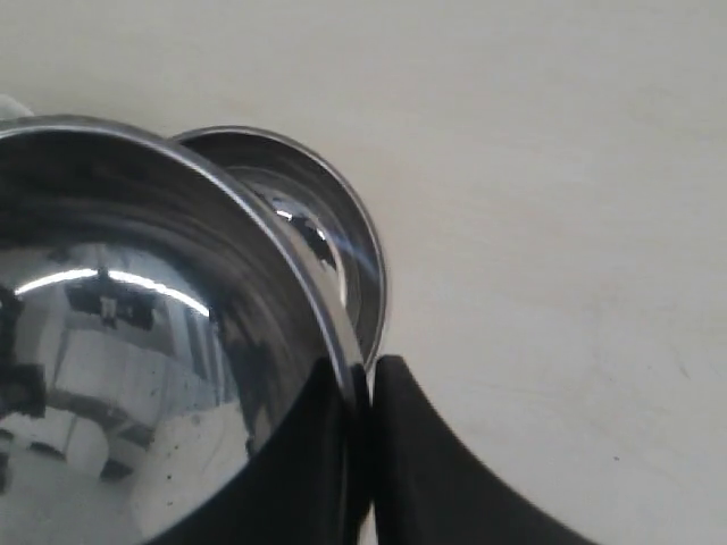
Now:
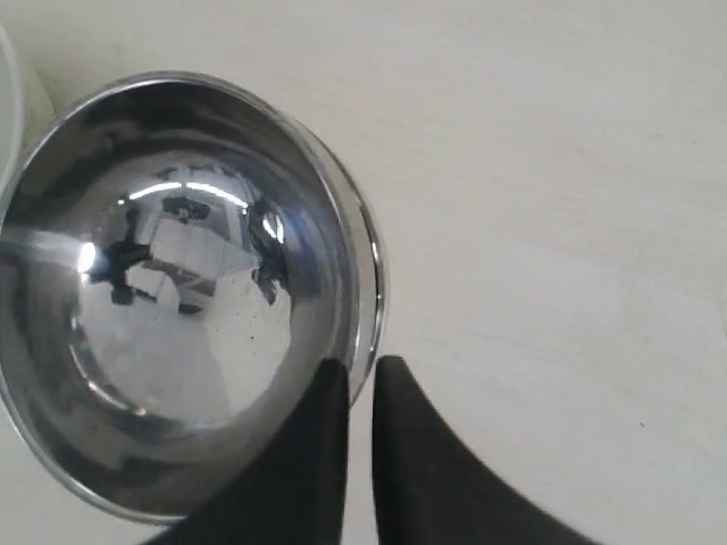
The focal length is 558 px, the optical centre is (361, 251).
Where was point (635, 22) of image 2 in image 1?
[572, 110]
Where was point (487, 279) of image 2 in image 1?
[465, 327]
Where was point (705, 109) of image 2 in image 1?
[636, 177]
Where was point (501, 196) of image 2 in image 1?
[472, 256]
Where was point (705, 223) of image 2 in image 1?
[645, 271]
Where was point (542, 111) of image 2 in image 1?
[501, 184]
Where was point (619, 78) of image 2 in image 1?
[562, 156]
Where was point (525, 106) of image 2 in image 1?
[487, 180]
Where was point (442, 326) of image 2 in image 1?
[428, 370]
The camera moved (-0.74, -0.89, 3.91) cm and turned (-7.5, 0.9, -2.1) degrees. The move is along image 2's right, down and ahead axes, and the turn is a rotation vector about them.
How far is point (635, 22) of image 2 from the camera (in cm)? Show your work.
Same point in image 1: (572, 110)
Lens distortion: small
Without the rotation = (572, 110) rotated by (7.5, -0.9, 2.1) degrees = (577, 38)
Parallax in x = 577 − 635 = -58 px
Pixels from centre = 577 − 361 = 216 px
Depth = (focal length × move right − pixels from centre × move ahead) / parallax = (558 × (-0.74) − 216 × 3.91) / (-58) = (-412.92 − 844.56) / (-58) = -1257.48 / (-58) = 21.7 cm
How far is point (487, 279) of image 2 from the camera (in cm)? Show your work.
Same point in image 1: (465, 327)
Lens distortion: small
Without the rotation = (465, 327) rotated by (7.5, -0.9, 2.1) degrees = (454, 257)
Parallax in x = 454 − 487 = -33 px
Pixels from centre = 454 − 361 = 93 px
Depth = (focal length × move right − pixels from centre × move ahead) / parallax = (558 × (-0.74) − 93 × 3.91) / (-33) = (-412.92 − 363.63) / (-33) = -776.55 / (-33) = 23.5 cm
